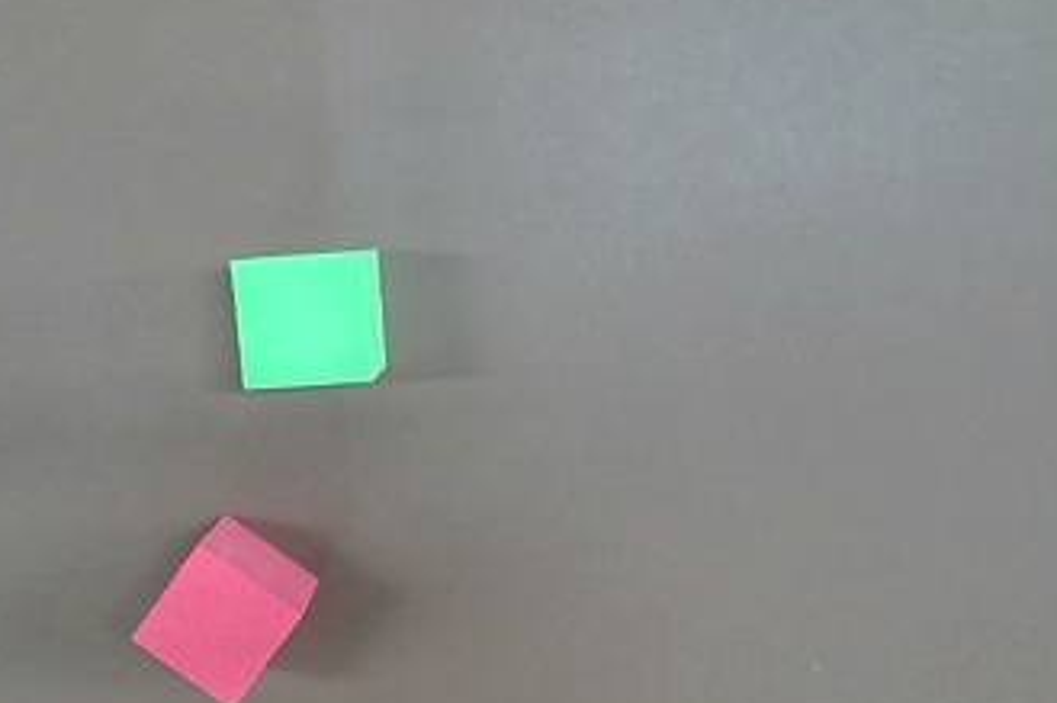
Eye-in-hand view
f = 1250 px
A gripper closing on the green cube at (x=313, y=319) needs an opening of about 6.6 centimetres.
The estimated depth of the green cube at (x=313, y=319) from the camera is 56.8 centimetres.
